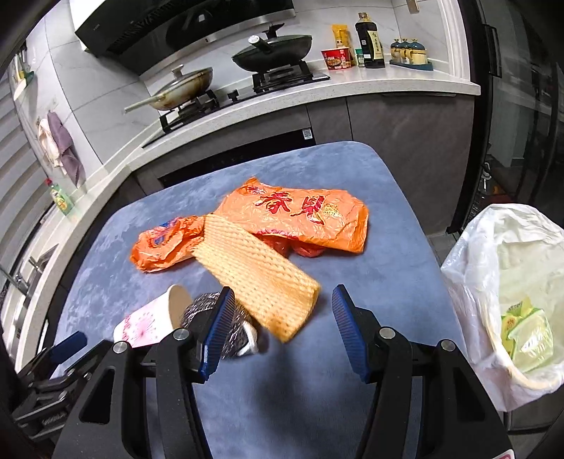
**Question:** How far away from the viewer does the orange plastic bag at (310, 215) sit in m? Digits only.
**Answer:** 0.198

